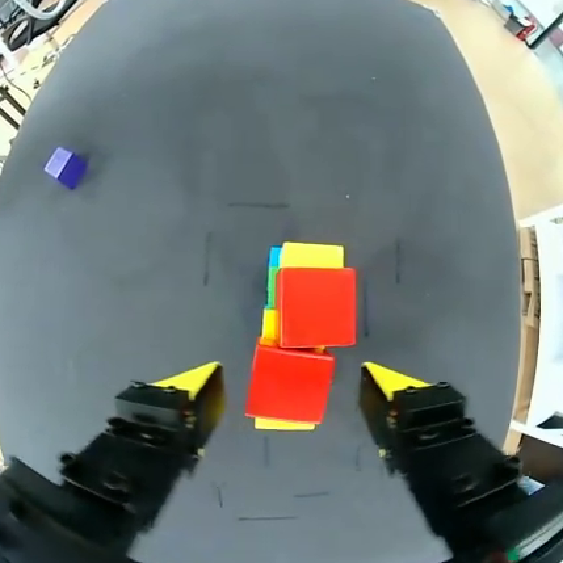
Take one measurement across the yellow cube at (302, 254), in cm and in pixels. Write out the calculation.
Physical span ~ 3.0 cm
Opposite edges: (281, 254), (343, 254)
Apparent span = 343 - 281 = 62 px
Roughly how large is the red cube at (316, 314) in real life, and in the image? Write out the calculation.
Physical span ~ 2.9 cm
Opposite edges: (316, 268), (316, 345)
Apparent span = 345 - 268 = 77 px
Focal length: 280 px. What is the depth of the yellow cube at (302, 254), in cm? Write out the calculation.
Depth = focal length * physical span / apparent span = 280 * 3.0 / 62 = 13.5 cm
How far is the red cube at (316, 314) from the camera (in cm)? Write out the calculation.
Depth = focal length * physical span / apparent span = 280 * 2.9 / 77 = 10.5 cm
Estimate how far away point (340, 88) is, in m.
0.254
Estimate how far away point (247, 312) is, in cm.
21.3
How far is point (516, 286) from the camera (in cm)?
25.4
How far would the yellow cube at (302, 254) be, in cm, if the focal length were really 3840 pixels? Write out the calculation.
Depth = focal length * physical span / apparent span = 3840 * 3.0 / 62 = 185.8 cm
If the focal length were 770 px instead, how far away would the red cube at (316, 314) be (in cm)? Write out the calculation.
Depth = focal length * physical span / apparent span = 770 * 2.9 / 77 = 29.0 cm
